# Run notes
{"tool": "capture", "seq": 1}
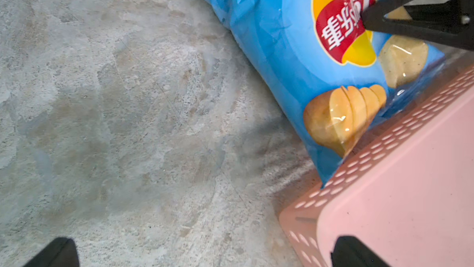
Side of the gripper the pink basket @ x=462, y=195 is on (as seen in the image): right
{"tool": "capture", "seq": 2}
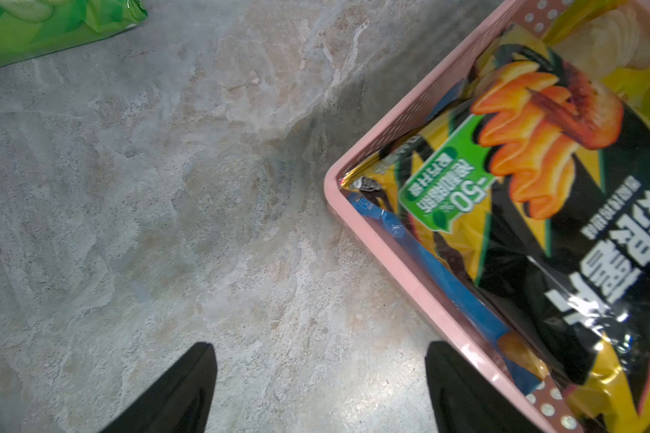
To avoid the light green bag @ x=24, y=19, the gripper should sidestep right.
